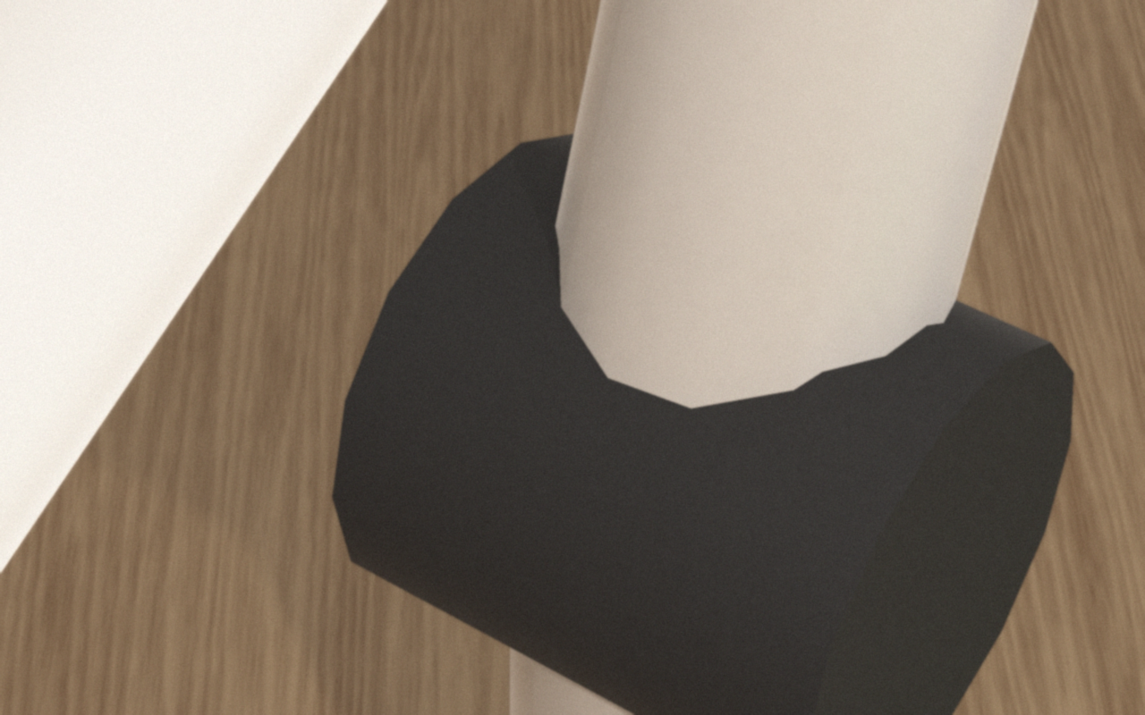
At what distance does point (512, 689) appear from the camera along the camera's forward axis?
659mm

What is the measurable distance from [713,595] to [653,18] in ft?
0.360

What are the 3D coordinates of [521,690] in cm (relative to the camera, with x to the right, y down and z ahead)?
(-1.1, 7.3, 64.9)

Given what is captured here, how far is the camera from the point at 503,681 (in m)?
0.842

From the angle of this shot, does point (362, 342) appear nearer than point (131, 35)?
No

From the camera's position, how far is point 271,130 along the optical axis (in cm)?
33.0

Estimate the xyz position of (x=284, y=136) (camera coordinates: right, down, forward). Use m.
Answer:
(-0.033, -0.025, 0.335)

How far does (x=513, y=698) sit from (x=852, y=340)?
14.1 cm

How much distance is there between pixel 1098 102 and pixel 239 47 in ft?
2.531

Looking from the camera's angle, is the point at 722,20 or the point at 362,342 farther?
the point at 362,342

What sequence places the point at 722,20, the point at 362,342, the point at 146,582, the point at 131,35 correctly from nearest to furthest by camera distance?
the point at 131,35 → the point at 722,20 → the point at 146,582 → the point at 362,342

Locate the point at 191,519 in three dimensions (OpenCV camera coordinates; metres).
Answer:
(-0.114, 0.049, 0.888)

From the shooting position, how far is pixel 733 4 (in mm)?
535

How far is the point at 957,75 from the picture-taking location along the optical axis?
542 mm

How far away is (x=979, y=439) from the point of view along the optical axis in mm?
575

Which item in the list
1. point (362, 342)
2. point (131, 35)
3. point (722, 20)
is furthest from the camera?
point (362, 342)

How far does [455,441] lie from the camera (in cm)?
58.8

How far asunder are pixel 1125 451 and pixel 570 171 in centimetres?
37.7

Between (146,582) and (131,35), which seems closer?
(131,35)

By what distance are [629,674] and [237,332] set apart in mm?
391

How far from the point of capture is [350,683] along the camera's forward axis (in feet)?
2.756

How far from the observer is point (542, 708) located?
2.089 ft

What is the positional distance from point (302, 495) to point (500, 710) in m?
0.105
